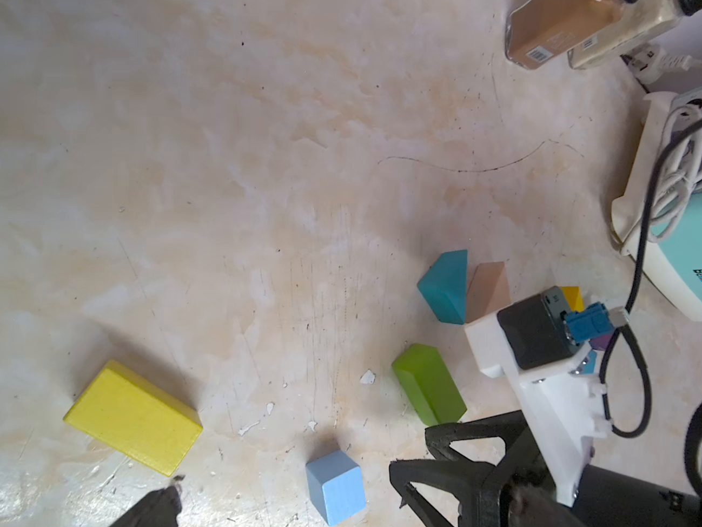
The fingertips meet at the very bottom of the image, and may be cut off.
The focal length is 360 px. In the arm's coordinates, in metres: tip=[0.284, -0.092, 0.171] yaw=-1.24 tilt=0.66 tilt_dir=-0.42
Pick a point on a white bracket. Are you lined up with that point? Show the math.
White bracket: at (549, 400)
Where the gripper would land if lowered vertically: (225, 389)
Error right in the picture ≈ 0.129 m
Error up in the picture ≈ 0.007 m (measured parallel to the ground, though from here the point appears below the landing spot)
Picture right, in the arm's axes = (cos(yaw), sin(yaw)) = (cos(-1.24), sin(-1.24)) = (0.325, -0.946)
Picture up, in the arm's axes = (-sin(yaw), cos(yaw)) = (0.946, 0.325)
Move = error right * picture right + error up * picture up = 0.129 * (0.325, -0.946) + 0.007 * (0.946, 0.325) = (0.049, -0.120) m
New position = tip + move = (0.284, -0.092) + (0.049, -0.120) = (0.333, -0.212) m
Length of the move = sqrt(0.049^2 + (-0.120)^2) = 0.130 m
Lined up (within 0.02 m)? 0.130 >= 0.02, so no
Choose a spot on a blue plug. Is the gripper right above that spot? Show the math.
Blue plug: at (584, 325)
Where the gripper would land if lowered vertically: (225, 389)
Error right in the picture ≈ 0.143 m
Error up in the picture ≈ 0.042 m
Picture right, in the arm's axes = (cos(yaw), sin(yaw)) = (cos(-1.24), sin(-1.24)) = (0.325, -0.946)
Picture up, in the arm's axes = (-sin(yaw), cos(yaw)) = (0.946, 0.325)
Move = error right * picture right + error up * picture up = 0.143 * (0.325, -0.946) + 0.042 * (0.946, 0.325) = (0.086, -0.122) m
New position = tip + move = (0.284, -0.092) + (0.086, -0.122) = (0.370, -0.214) m
Length of the move = sqrt(0.086^2 + (-0.122)^2) = 0.149 m
Lined up (within 0.02 m)? 0.149 >= 0.02, so no
